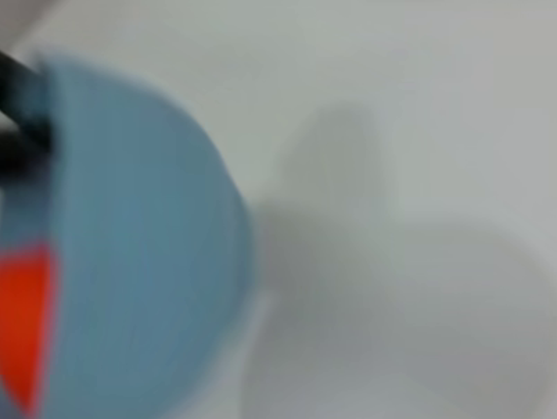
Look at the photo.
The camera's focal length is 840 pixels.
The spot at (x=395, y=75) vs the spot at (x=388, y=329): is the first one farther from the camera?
yes
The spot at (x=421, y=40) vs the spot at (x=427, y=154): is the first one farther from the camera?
yes
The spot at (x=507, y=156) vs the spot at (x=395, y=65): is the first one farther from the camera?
no
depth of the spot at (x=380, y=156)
18.4 in
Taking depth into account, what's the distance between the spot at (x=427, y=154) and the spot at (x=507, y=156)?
1.7 in
